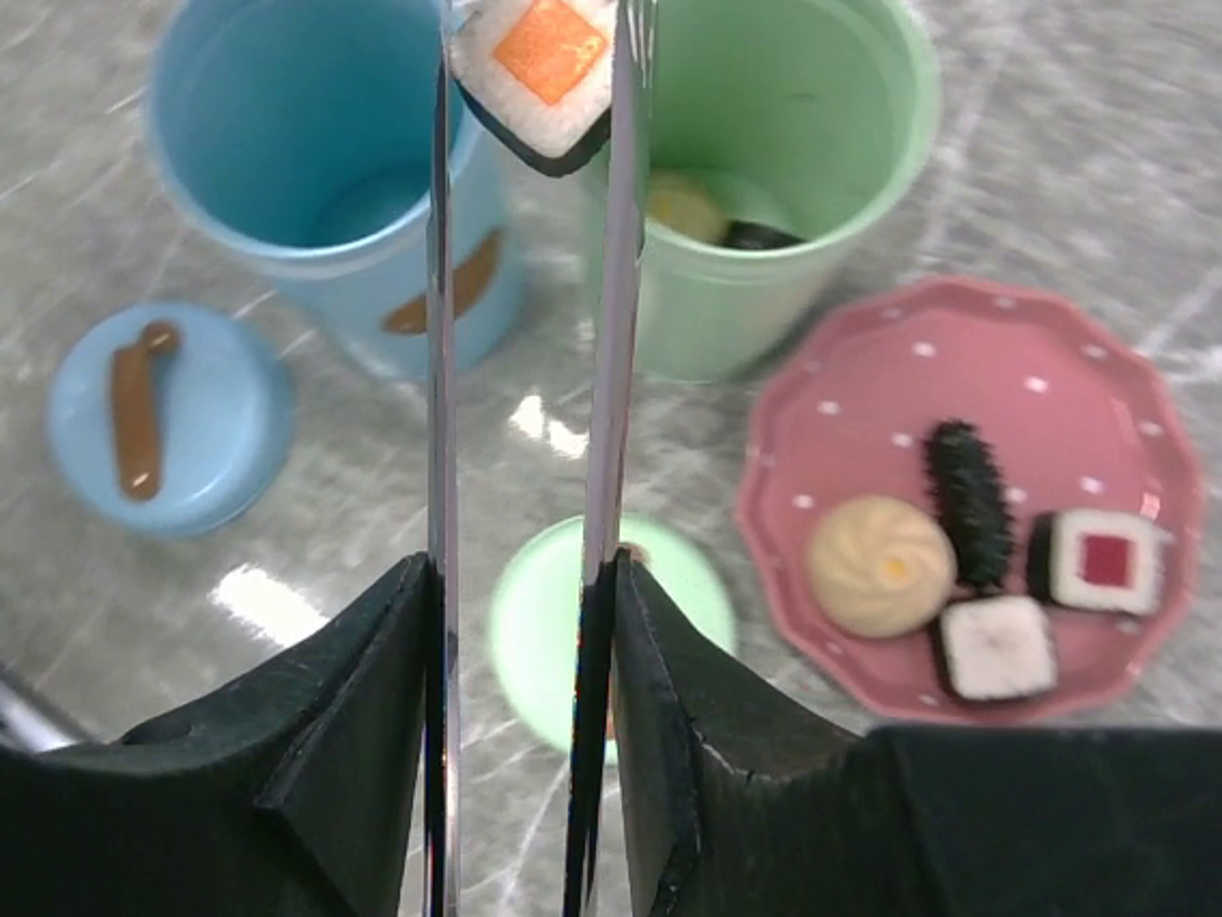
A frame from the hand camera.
Which has less clearance from the photo's top edge, the blue cup or the white sushi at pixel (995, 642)?
Answer: The blue cup.
Which way, left or right in the image, would the white sushi be shoved if the blue cup were pushed straight into it?
Answer: Right.
Suppose the camera were aimed squarely at the white sushi. Which way, left or right, should it pan to center the blue cup?
Answer: Left.
Sliding the pink plate at pixel (1081, 427) straight sideways out of the frame, which way is the longer trip, right or left?
Answer: Left.
